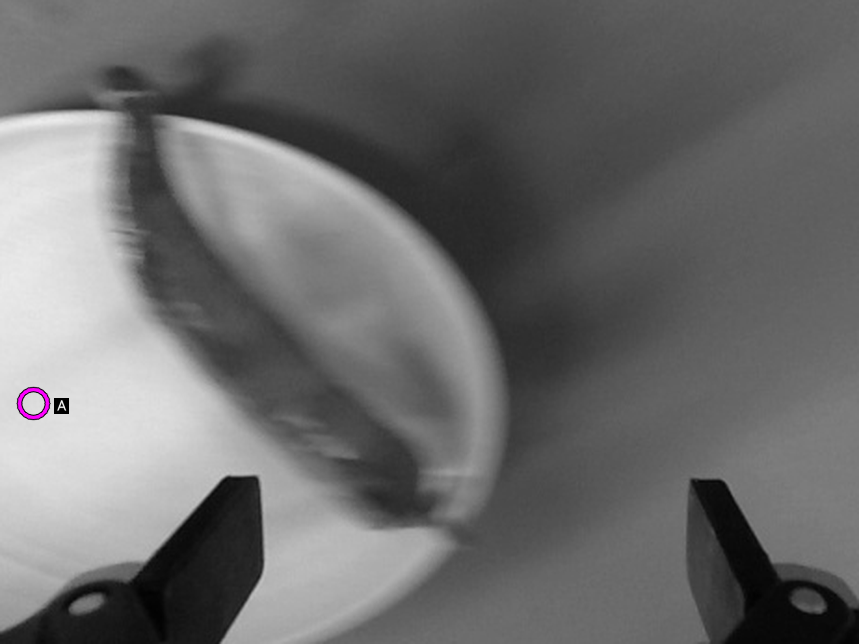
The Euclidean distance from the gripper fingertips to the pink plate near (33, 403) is six inches.
